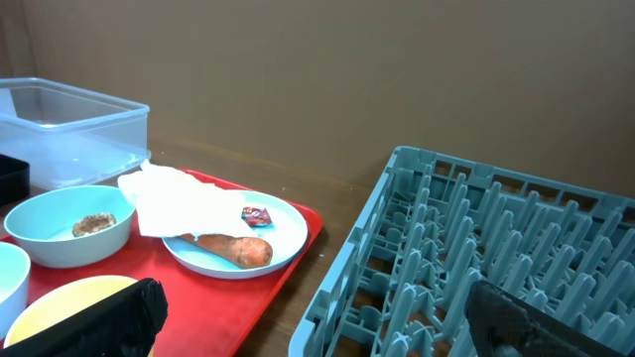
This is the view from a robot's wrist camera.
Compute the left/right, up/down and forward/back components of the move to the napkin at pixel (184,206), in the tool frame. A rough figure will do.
Left 0.15 metres / down 0.11 metres / forward 0.25 metres
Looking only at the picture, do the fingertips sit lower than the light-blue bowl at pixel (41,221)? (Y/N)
Y
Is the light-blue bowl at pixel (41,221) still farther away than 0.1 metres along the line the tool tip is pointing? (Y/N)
Y
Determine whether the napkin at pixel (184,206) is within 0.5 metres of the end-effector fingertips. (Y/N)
Y
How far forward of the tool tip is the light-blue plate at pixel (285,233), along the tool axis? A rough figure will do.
0.30 metres
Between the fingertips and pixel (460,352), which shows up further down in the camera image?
Pixel (460,352)
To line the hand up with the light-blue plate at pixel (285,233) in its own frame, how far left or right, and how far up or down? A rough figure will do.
Left 0.04 metres / down 0.18 metres
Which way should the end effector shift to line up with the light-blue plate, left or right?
Left
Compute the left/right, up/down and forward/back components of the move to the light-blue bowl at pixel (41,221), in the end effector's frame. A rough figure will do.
Left 0.31 metres / down 0.13 metres / forward 0.24 metres
